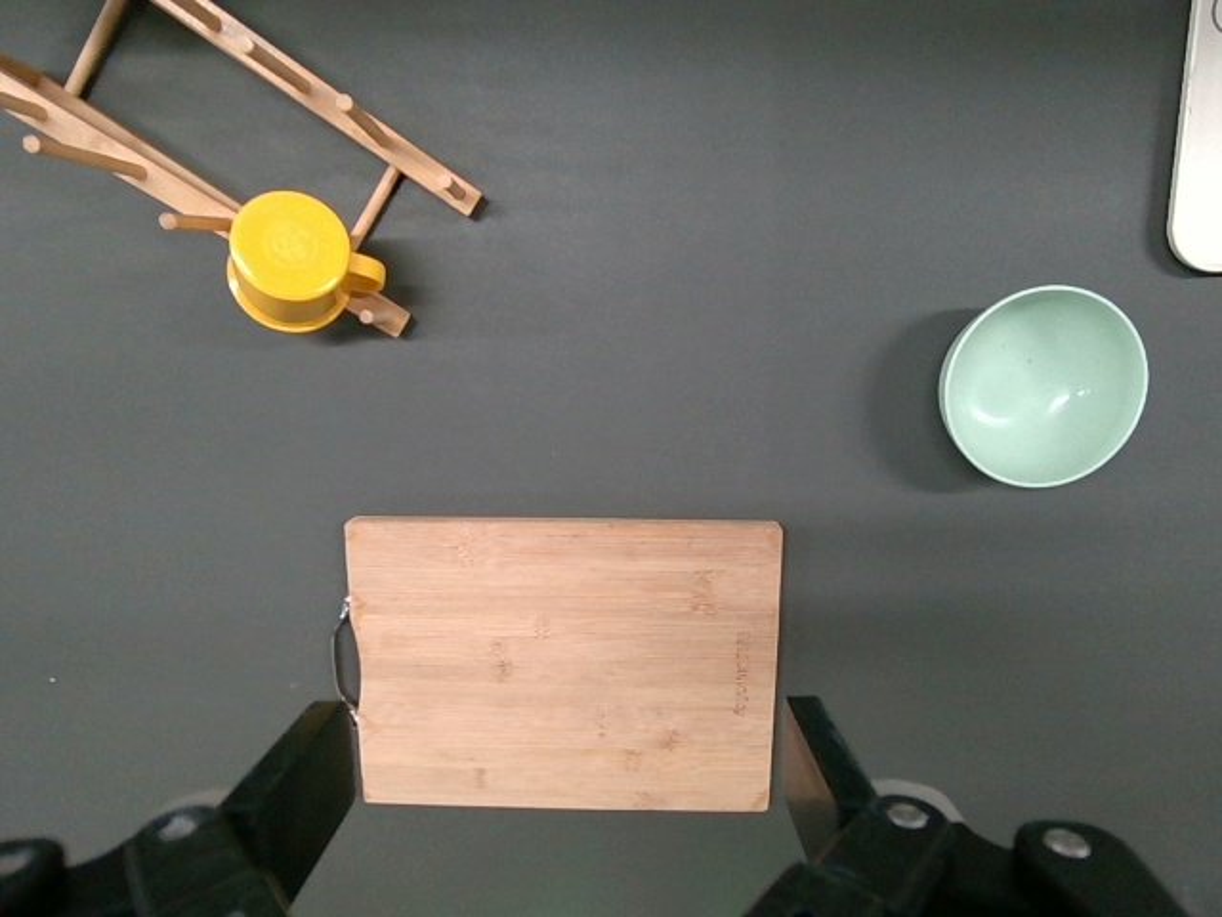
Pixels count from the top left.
the wooden cutting board real width	0.322 meters
sensor-to-wooden cutting board distance	0.575 meters
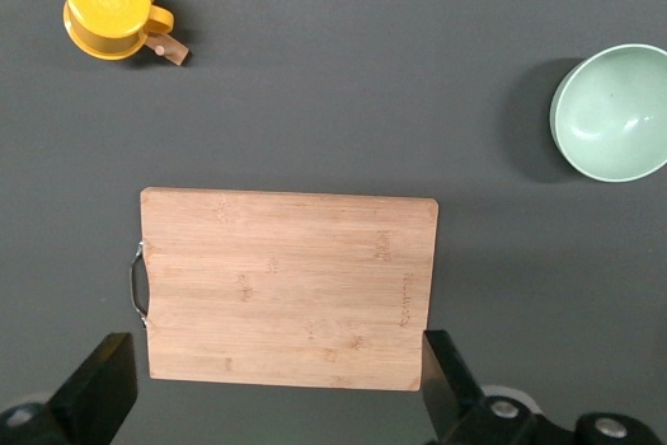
sensor-to-wooden cutting board distance	0.568 meters
